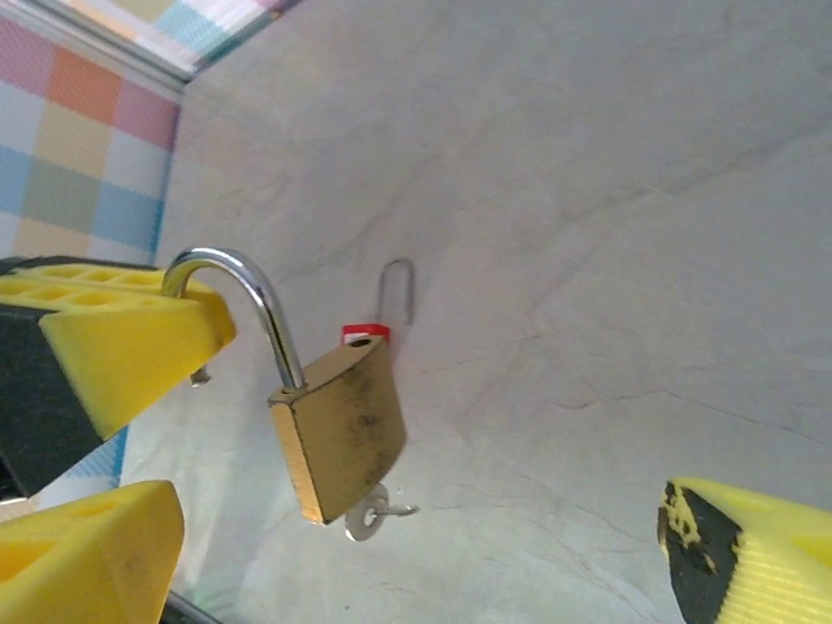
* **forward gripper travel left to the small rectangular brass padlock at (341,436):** 1.9 inches
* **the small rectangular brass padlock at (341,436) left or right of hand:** Left
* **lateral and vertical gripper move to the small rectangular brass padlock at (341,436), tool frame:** Left: 0.9 inches; down: 1.0 inches
